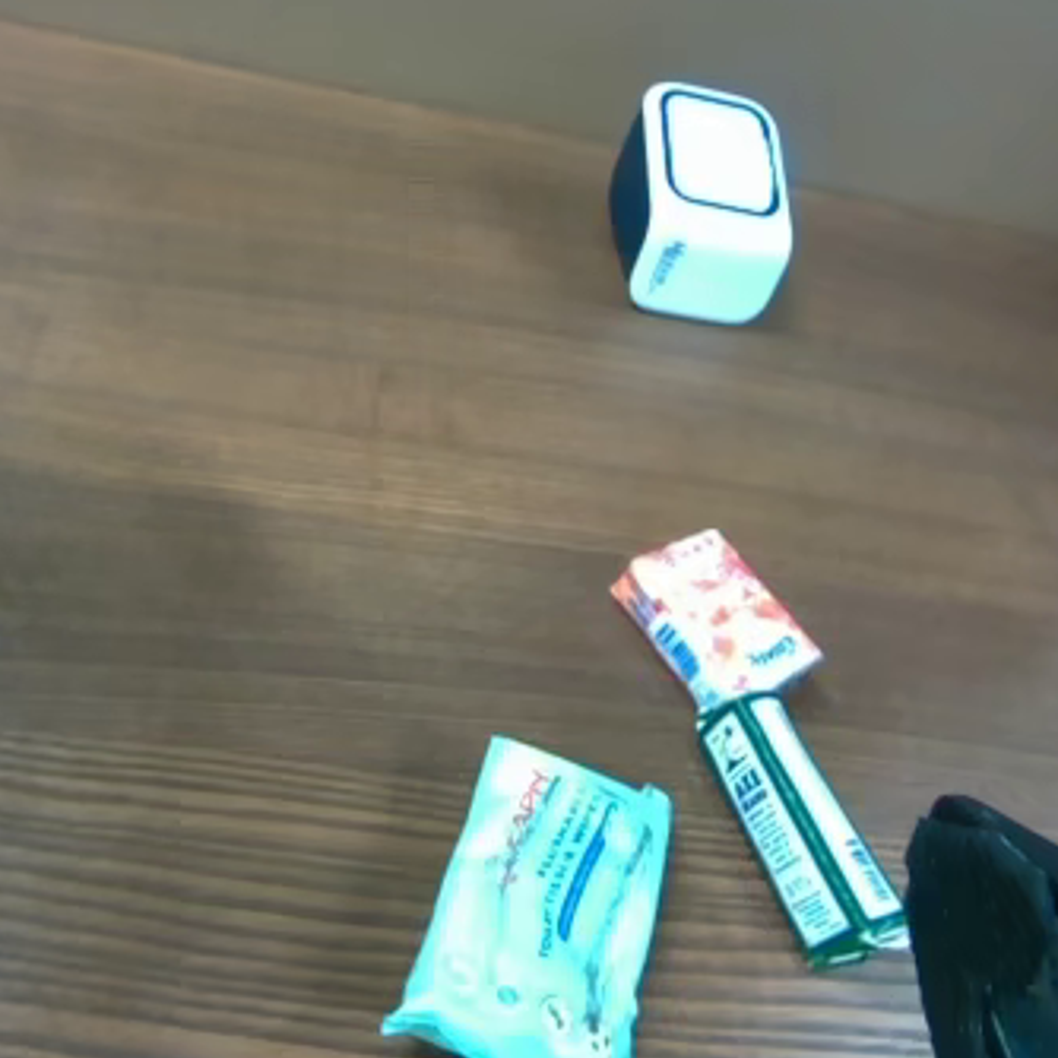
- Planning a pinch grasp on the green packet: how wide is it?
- about 3.4 centimetres
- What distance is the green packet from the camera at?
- about 35.6 centimetres
